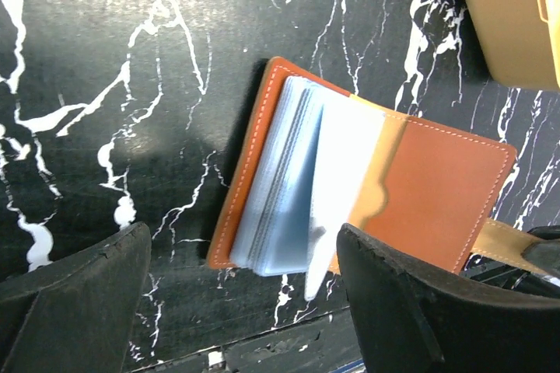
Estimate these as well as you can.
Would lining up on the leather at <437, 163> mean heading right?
yes
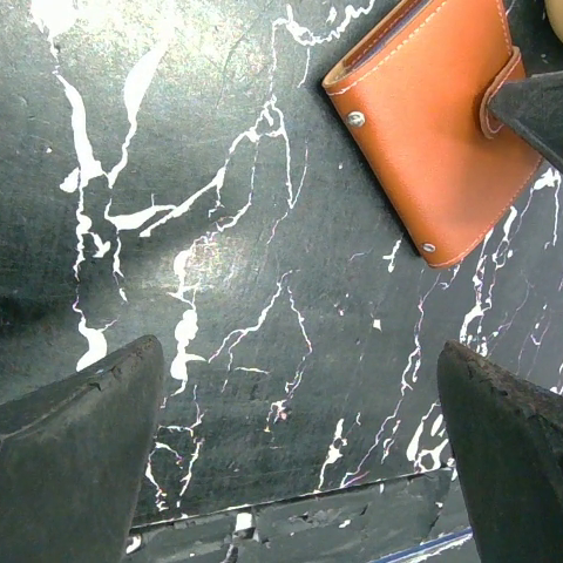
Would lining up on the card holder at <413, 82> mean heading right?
yes
